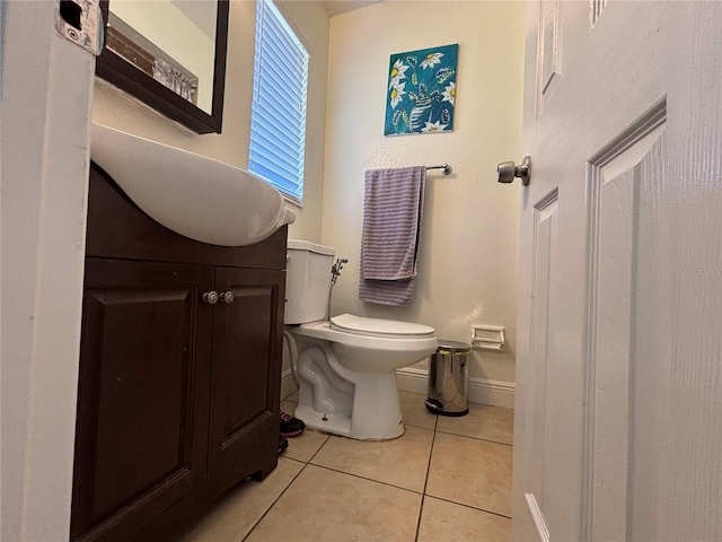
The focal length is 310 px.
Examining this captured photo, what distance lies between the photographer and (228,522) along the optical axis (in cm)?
78

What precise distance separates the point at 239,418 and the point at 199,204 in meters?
0.57

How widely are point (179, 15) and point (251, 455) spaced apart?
133 cm

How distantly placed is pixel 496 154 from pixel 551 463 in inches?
60.4

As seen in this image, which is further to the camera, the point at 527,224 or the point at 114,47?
the point at 114,47

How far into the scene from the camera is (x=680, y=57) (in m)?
0.23

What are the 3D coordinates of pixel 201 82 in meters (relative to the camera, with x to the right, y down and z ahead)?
(-0.53, -0.62, 1.03)

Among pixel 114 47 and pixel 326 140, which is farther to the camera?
pixel 326 140

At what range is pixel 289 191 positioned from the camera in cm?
162

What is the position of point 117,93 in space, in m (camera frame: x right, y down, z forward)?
(-0.62, -0.45, 0.79)

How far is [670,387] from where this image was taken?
22 cm

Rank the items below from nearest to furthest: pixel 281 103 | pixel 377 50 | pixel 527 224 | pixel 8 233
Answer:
pixel 8 233, pixel 527 224, pixel 281 103, pixel 377 50

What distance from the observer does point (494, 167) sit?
162 cm

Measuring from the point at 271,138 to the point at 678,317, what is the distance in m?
1.56

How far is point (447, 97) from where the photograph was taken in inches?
66.5

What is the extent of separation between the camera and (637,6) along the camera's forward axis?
28cm

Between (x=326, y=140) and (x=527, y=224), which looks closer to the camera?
(x=527, y=224)

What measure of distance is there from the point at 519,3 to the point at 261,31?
1.30 metres

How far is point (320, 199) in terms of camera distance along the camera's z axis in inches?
75.3

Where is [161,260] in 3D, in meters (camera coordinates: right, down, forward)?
(-0.38, -0.02, 0.60)

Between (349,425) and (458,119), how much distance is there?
1.61 metres

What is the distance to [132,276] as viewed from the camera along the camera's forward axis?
547 mm

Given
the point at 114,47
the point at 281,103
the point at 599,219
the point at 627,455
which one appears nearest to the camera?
the point at 627,455
